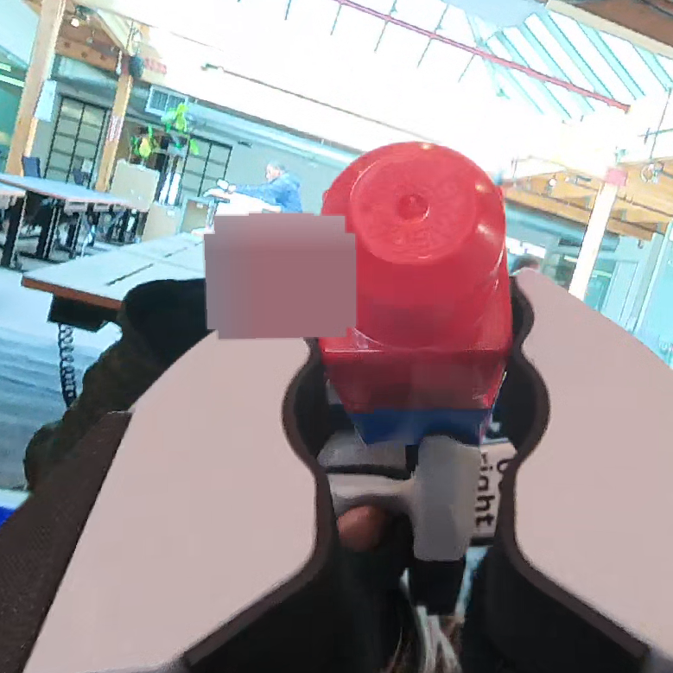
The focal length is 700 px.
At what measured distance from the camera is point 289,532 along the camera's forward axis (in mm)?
77

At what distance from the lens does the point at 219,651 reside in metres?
0.067

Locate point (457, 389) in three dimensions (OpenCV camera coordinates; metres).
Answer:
(0.023, 0.010, 0.126)

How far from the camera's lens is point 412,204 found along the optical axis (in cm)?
10.2

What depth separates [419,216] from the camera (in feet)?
0.334

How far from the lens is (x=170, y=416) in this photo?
0.096m

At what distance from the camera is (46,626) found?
2.79 inches

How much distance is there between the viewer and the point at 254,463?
8.7cm

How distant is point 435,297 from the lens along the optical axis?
0.102 meters

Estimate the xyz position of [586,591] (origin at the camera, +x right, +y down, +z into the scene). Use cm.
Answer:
(2.5, 2.5, 6.7)

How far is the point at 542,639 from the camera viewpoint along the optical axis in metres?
0.069
